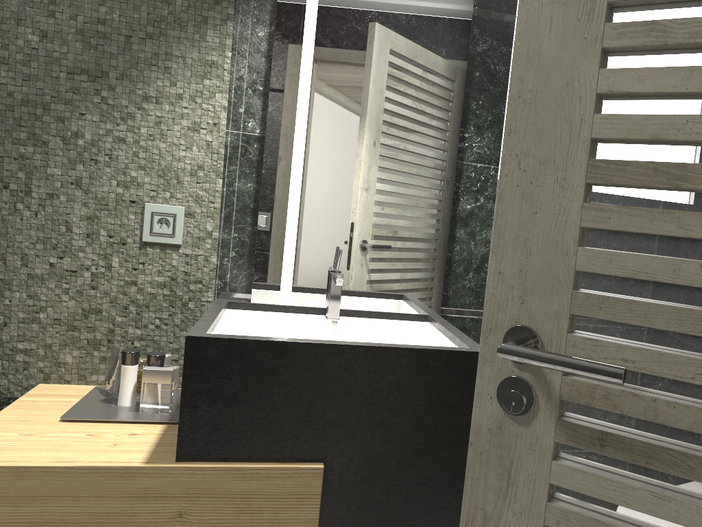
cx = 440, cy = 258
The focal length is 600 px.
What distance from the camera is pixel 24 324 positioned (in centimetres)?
195

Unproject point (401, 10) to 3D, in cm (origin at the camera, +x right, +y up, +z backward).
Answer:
(-14, 87, -211)

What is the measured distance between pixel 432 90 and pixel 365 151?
1.08ft

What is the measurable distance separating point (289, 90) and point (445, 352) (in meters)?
1.06

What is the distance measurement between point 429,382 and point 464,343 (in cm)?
18

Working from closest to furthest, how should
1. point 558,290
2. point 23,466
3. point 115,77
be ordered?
point 558,290 < point 23,466 < point 115,77

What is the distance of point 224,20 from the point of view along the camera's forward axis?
2.01 metres

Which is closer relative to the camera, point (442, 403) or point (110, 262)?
point (442, 403)

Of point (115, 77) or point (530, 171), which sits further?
point (115, 77)

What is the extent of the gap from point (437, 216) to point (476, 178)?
223mm

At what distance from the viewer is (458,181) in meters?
2.26

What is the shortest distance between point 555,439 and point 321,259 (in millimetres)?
1368

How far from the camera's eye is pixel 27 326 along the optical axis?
1.95m

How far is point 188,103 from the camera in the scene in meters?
2.01

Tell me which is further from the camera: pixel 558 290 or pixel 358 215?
pixel 358 215

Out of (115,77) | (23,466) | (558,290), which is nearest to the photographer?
(558,290)

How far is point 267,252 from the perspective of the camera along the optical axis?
6.78ft

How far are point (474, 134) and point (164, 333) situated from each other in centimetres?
131

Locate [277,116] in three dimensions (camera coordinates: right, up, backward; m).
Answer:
(-0.56, 0.48, -2.04)

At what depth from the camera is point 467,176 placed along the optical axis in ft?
7.42

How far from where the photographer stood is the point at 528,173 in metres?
0.93

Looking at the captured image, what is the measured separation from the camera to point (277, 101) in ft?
6.67

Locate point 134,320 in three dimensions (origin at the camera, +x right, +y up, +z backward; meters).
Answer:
(-1.03, -0.21, -2.02)
